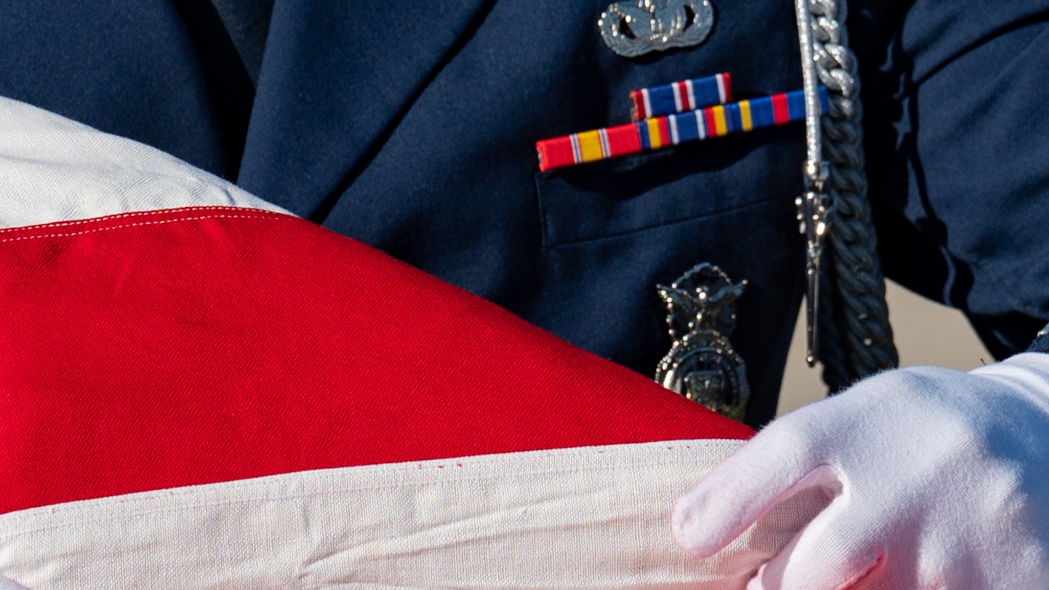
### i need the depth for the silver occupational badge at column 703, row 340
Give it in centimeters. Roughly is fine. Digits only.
73

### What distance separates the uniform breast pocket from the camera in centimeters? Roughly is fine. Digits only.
71

